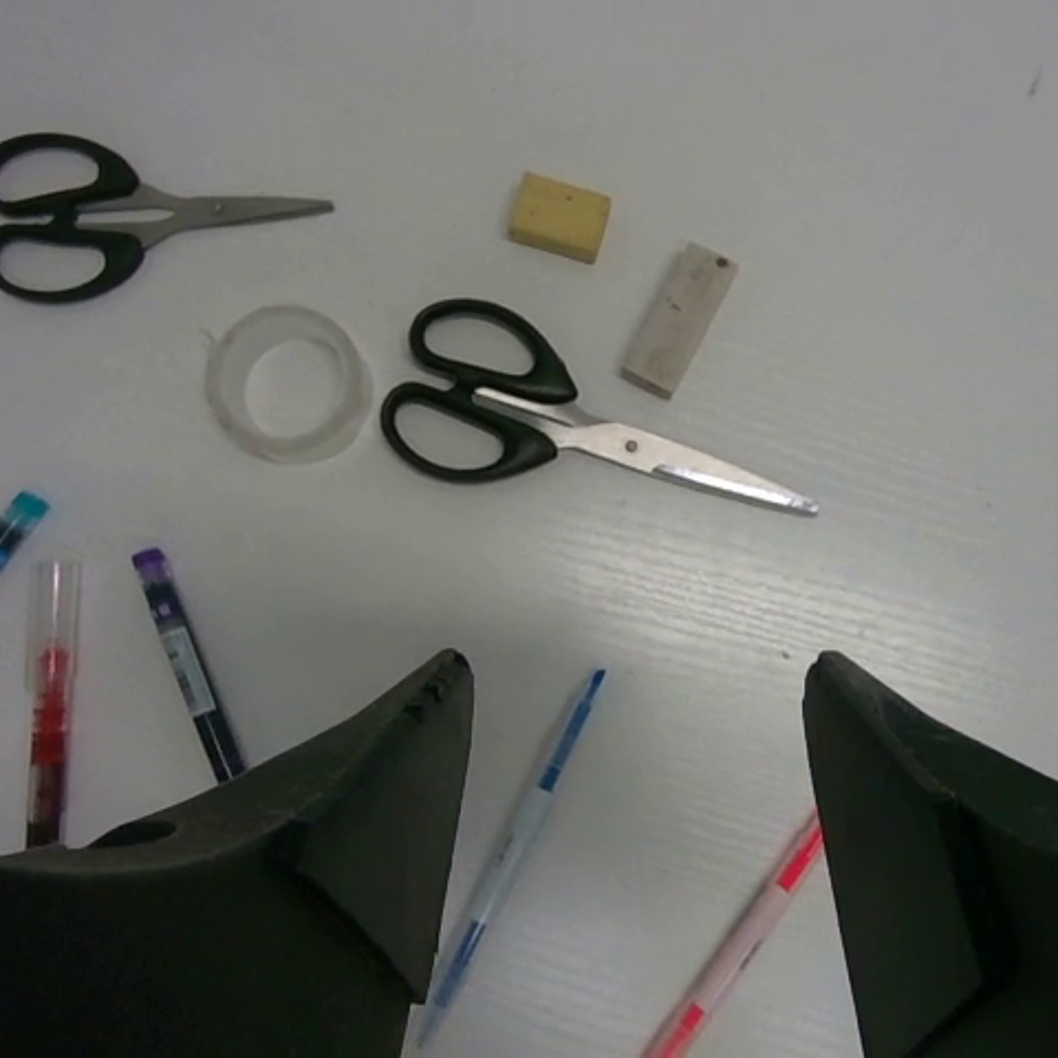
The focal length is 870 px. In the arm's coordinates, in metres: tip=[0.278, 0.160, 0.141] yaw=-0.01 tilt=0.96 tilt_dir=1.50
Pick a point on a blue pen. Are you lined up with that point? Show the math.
Blue pen: pixel (532, 810)
Going straight down, the gripper lands at: (606, 652)
Error right in the image ≈ -0.025 m
Error up in the image ≈ -0.053 m
Image right, in the arm's axes = (cos(yaw), sin(yaw)) = (cos(-0.01), sin(-0.01)) = (1.000, -0.010)
Image up, in the arm's axes = (-sin(yaw), cos(yaw)) = (0.010, 1.000)
Move = error right × image right + error up × image up = -0.025 × (1.000, -0.010) + (-0.053) × (0.010, 1.000) = (-0.026, -0.053) m
New position = tip + move = (0.278, 0.160) + (-0.026, -0.053) = (0.252, 0.107) m
Length of the move = √((-0.026)² + (-0.053)²) = 0.059 m
Lined up (within 0.02 m)? 0.059 ≥ 0.02, so no
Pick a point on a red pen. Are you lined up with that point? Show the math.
Red pen: pixel (51, 660)
Going straight down, the gripper lands at: (606, 652)
Error right in the image ≈ -0.182 m
Error up in the image ≈ -0.001 m
Image right, in the arm's axes = (cos(yaw), sin(yaw)) = (cos(-0.01), sin(-0.01)) = (1.000, -0.010)
Image up, in the arm's axes = (-sin(yaw), cos(yaw)) = (0.010, 1.000)
Move = error right × image right + error up × image up = -0.182 × (1.000, -0.010) + (-0.001) × (0.010, 1.000) = (-0.182, 0.001) m
New position = tip + move = (0.278, 0.160) + (-0.182, 0.001) = (0.096, 0.161) m
Length of the move = √((-0.182)² + 0.001²) = 0.182 m
Lined up (within 0.02 m)? 0.182 ≥ 0.02, so no
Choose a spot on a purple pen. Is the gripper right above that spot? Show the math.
Purple pen: pixel (155, 571)
Going straight down, the gripper lands at: (606, 652)
Error right in the image ≈ -0.149 m
Error up in the image ≈ 0.029 m
Image right, in the arm's axes = (cos(yaw), sin(yaw)) = (cos(-0.01), sin(-0.01)) = (1.000, -0.010)
Image up, in the arm's axes = (-sin(yaw), cos(yaw)) = (0.010, 1.000)
Move = error right × image right + error up × image up = -0.149 × (1.000, -0.010) + 0.029 × (0.010, 1.000) = (-0.149, 0.030) m
New position = tip + move = (0.278, 0.160) + (-0.149, 0.030) = (0.129, 0.190) m
Length of the move = √((-0.149)² + 0.030²) = 0.152 m
Lined up (within 0.02 m)? 0.152 ≥ 0.02, so no
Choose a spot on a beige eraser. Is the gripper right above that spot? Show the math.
Beige eraser: pixel (560, 219)
Going straight down, the gripper lands at: (606, 652)
Error right in the image ≈ -0.016 m
Error up in the image ≈ 0.151 m
Image right, in the arm's axes = (cos(yaw), sin(yaw)) = (cos(-0.01), sin(-0.01)) = (1.000, -0.010)
Image up, in the arm's axes = (-sin(yaw), cos(yaw)) = (0.010, 1.000)
Move = error right × image right + error up × image up = -0.016 × (1.000, -0.010) + 0.151 × (0.010, 1.000) = (-0.014, 0.151) m
New position = tip + move = (0.278, 0.160) + (-0.014, 0.151) = (0.264, 0.311) m
Length of the move = √((-0.014)² + 0.151²) = 0.152 m
Lined up (within 0.02 m)? 0.152 ≥ 0.02, so no
